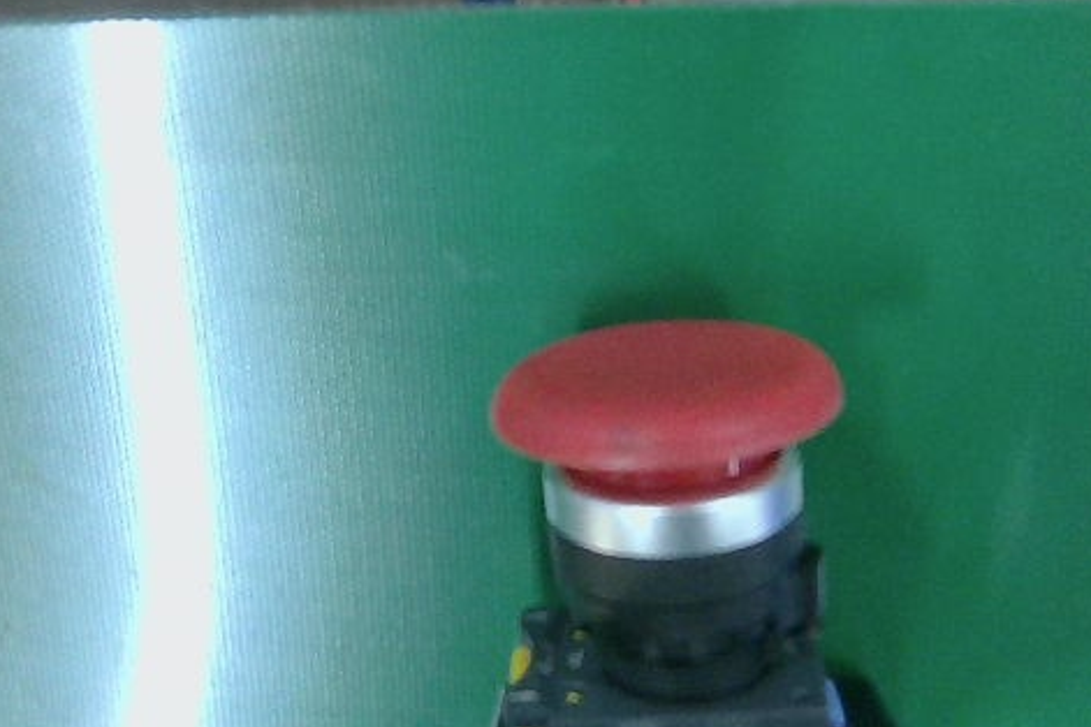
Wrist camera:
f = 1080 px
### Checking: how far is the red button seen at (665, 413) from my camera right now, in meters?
0.117

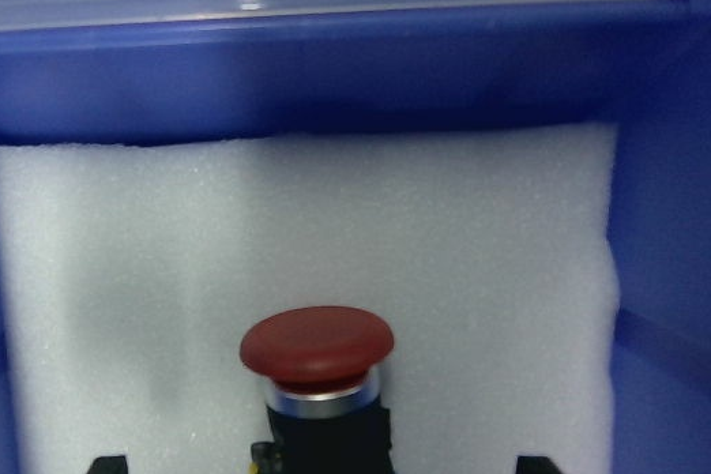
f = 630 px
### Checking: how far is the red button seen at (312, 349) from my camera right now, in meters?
0.148

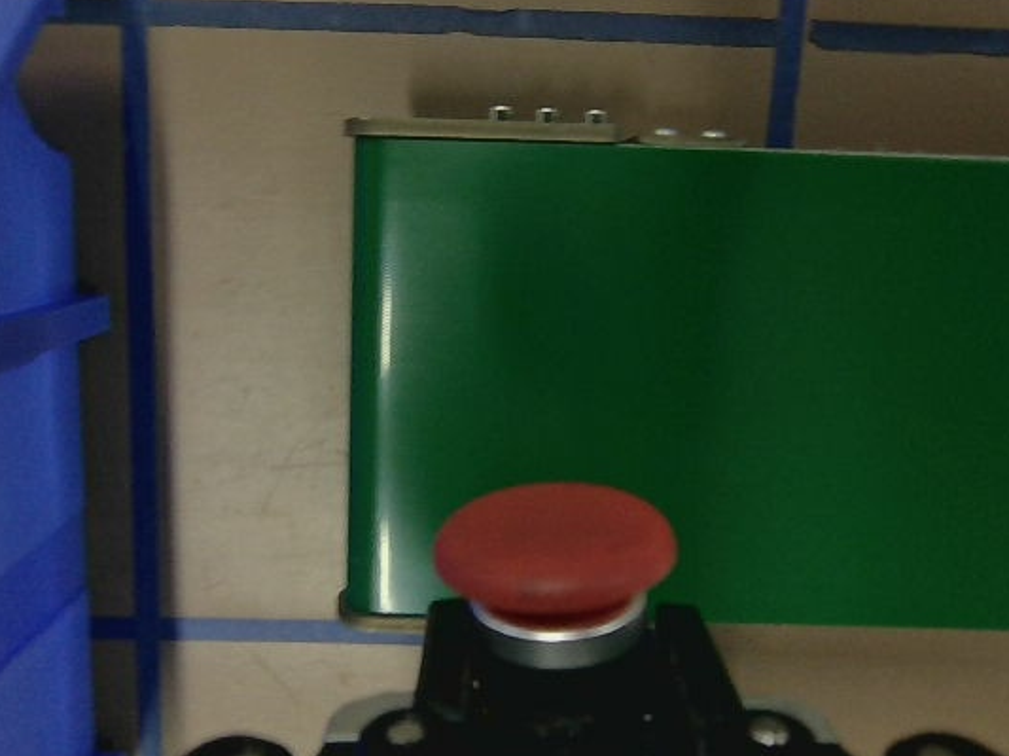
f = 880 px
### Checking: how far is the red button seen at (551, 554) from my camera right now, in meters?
0.142

